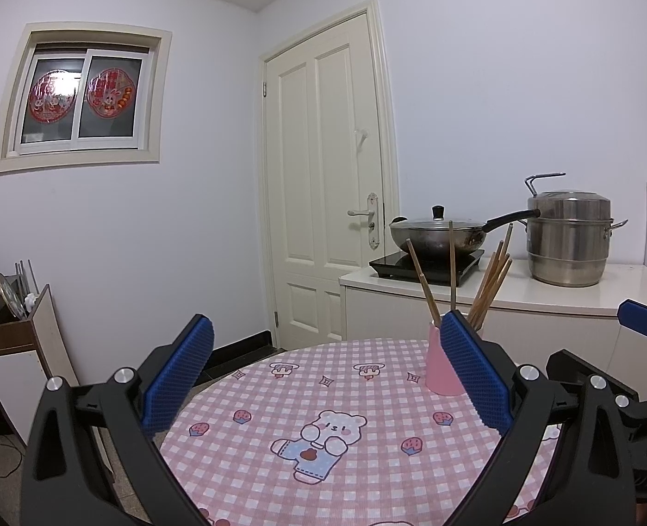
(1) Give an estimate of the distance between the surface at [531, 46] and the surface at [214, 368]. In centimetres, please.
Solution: 233.0 cm
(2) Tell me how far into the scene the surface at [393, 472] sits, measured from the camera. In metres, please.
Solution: 0.247 m
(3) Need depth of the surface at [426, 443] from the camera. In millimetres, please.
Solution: 282 mm
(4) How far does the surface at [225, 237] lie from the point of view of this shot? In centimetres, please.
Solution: 168.0 cm
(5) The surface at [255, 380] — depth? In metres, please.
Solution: 0.450 m
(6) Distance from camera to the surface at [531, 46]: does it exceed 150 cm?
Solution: no
